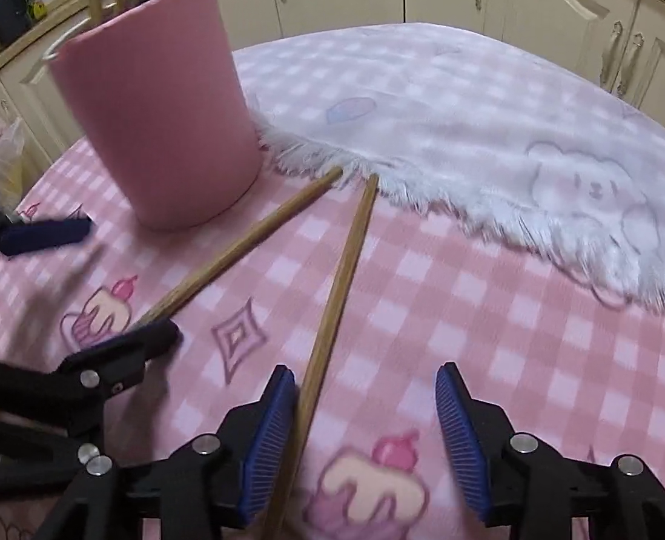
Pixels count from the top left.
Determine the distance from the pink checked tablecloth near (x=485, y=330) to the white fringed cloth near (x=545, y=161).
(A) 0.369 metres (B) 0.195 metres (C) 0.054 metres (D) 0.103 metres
(D) 0.103 metres
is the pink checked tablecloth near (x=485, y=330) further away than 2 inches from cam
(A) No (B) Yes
(B) Yes
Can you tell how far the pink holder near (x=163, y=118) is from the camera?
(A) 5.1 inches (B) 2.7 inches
(A) 5.1 inches
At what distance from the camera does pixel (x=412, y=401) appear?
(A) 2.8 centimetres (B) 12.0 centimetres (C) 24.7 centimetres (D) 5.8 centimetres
(B) 12.0 centimetres
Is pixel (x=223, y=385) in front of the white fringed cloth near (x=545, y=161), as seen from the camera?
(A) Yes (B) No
(A) Yes
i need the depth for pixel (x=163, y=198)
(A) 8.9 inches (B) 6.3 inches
(B) 6.3 inches
